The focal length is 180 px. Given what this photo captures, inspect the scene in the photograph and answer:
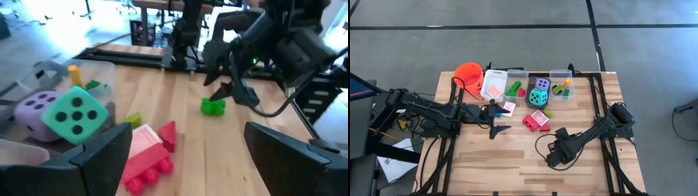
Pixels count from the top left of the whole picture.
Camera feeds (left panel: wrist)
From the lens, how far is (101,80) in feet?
1.873

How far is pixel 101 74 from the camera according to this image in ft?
1.972

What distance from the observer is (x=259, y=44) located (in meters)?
0.305

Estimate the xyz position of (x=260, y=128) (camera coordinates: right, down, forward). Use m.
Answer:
(0.046, 0.015, 0.094)

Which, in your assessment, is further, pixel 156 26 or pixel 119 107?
pixel 156 26

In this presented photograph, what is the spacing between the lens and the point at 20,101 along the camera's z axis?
1.158 ft

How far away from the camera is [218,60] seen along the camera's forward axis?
31.3 cm

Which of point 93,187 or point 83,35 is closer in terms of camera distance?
point 93,187

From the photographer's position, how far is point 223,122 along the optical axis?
17.97 inches

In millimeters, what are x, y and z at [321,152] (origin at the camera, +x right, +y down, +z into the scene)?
(57, 20, 67)

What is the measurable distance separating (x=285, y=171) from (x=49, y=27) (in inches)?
170.71

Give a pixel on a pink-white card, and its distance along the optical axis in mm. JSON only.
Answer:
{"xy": [142, 138], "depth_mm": 377}

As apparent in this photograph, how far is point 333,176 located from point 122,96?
0.504 m

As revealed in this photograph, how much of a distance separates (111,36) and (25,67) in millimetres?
1402

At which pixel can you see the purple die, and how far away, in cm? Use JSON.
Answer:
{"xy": [34, 108], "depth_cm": 33.5}

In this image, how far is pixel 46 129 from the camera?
13.34 inches

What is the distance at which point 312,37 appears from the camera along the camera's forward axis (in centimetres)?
25.5

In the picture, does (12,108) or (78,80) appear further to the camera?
(78,80)

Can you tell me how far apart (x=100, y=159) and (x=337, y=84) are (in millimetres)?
816
